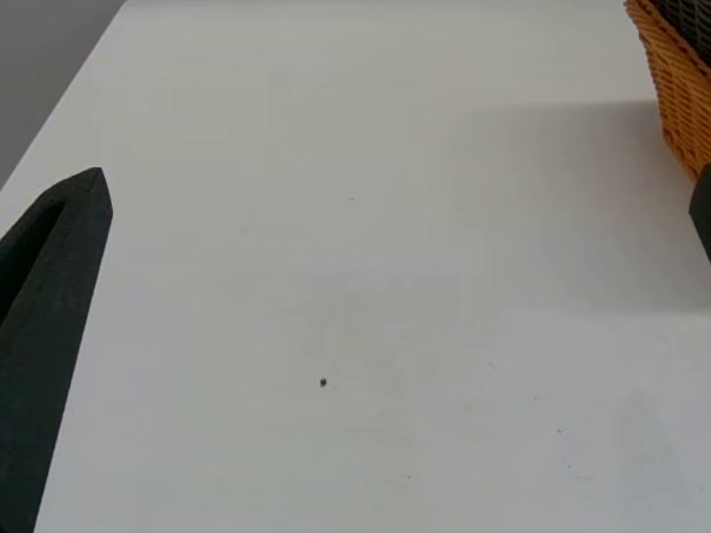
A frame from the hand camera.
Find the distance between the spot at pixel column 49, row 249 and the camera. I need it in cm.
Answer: about 9.7 cm
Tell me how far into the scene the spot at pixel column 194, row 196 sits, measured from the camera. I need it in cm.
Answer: about 47.6 cm
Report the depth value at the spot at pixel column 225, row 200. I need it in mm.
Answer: about 474 mm
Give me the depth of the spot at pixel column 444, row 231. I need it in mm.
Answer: about 450 mm
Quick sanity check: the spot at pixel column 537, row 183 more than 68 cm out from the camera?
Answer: no
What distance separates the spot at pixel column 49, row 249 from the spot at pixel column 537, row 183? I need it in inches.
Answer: about 16.4 in
